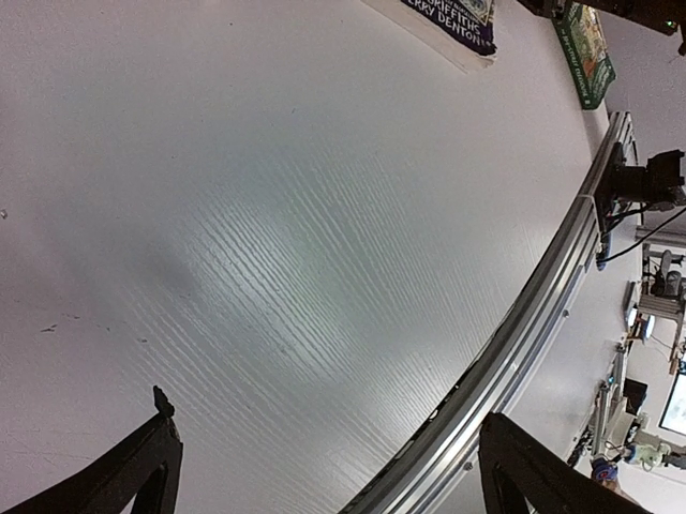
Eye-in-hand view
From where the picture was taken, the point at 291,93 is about 0.203 metres away.
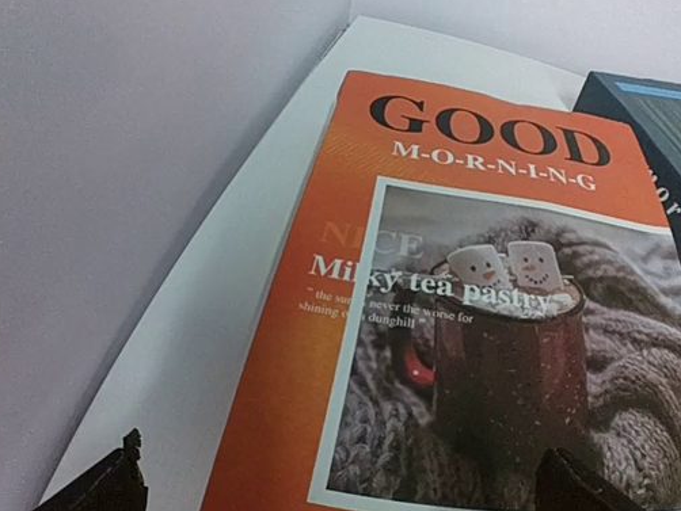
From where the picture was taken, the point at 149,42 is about 0.148 metres away.
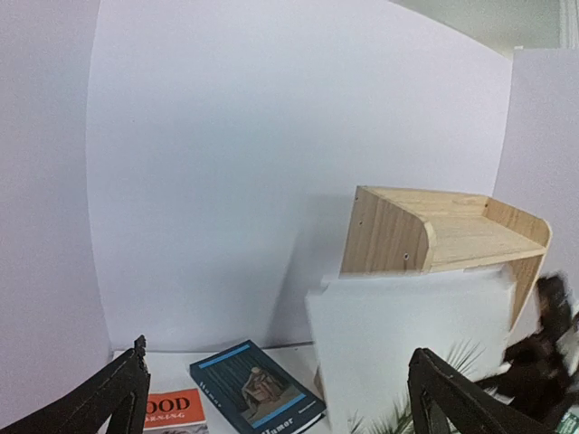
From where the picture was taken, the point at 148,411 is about 0.469 metres away.
